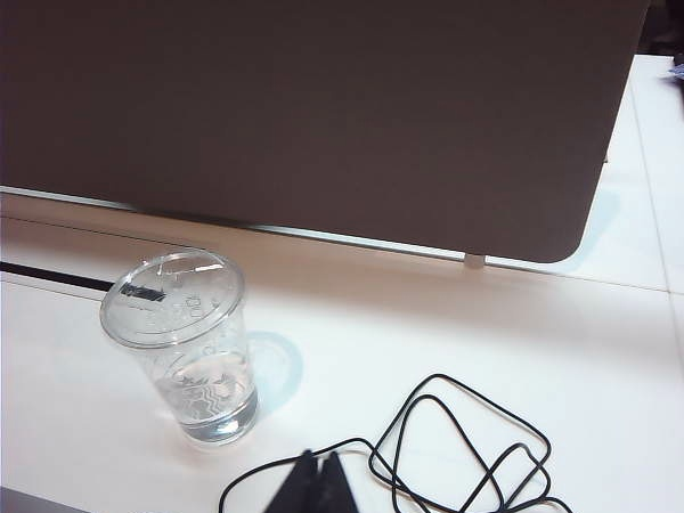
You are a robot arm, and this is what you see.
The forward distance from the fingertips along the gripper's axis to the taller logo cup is 19.5 cm.
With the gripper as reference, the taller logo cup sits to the left.
